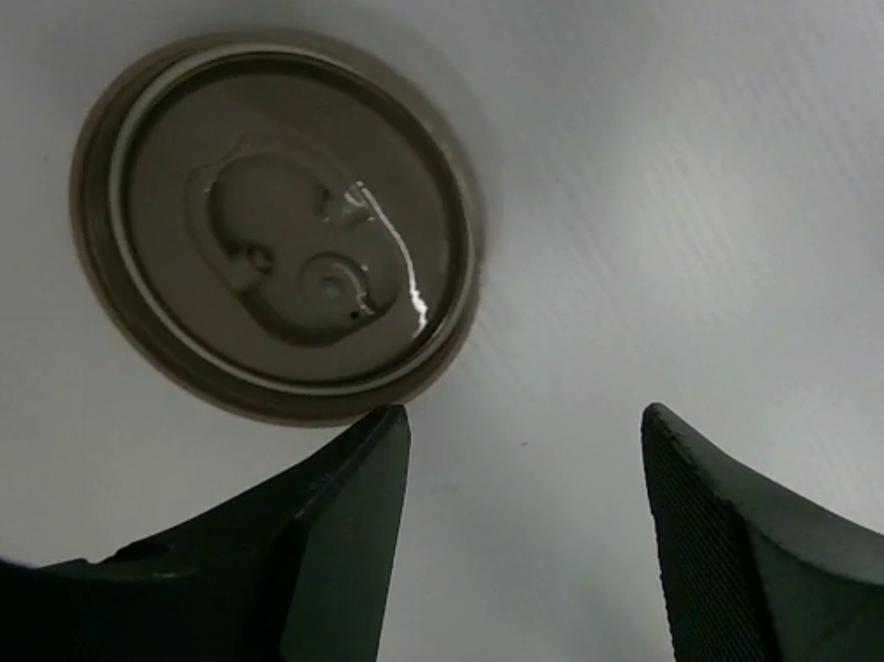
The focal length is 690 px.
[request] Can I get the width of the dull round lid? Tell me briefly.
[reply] About 11.3 cm, judging by the image.
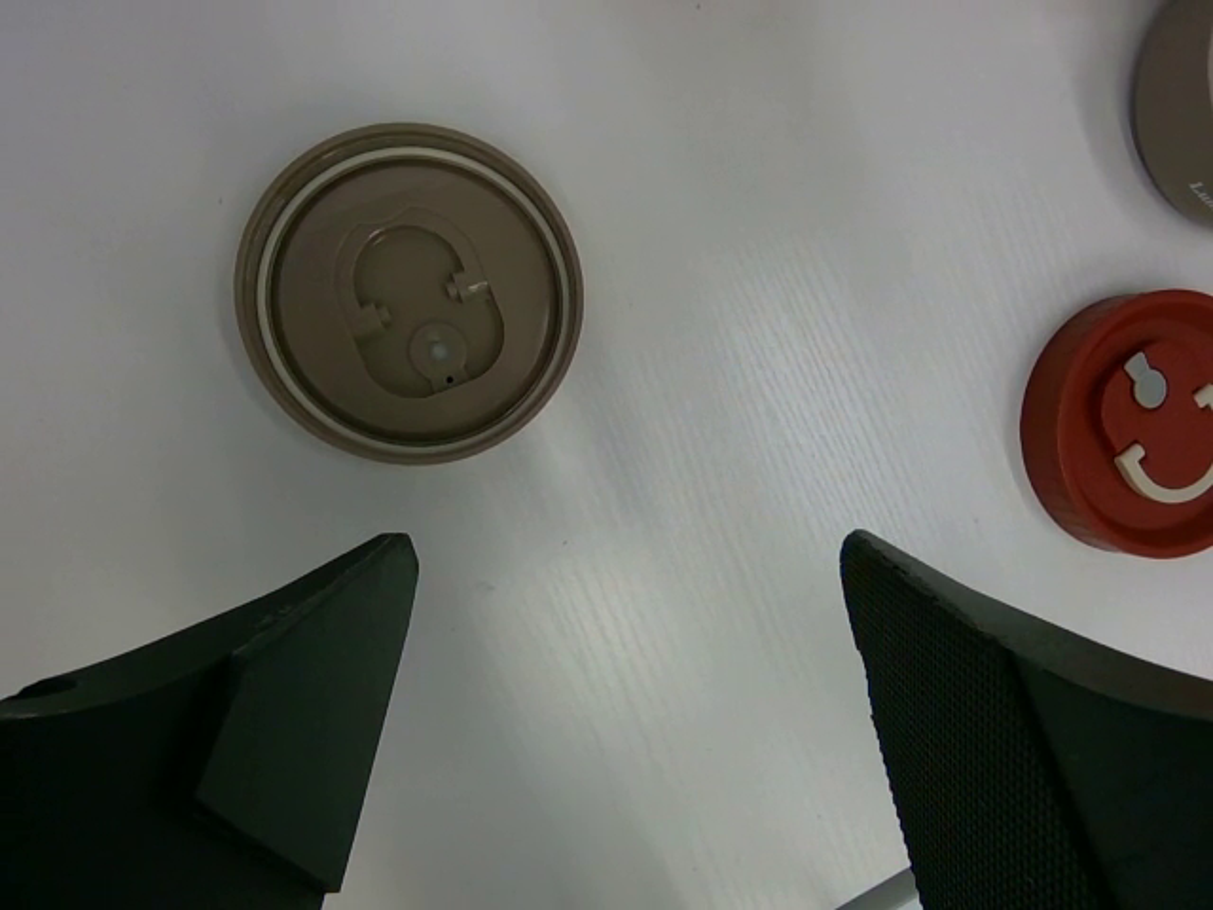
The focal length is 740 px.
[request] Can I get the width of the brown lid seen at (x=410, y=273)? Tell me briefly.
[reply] About 11.6 cm, judging by the image.
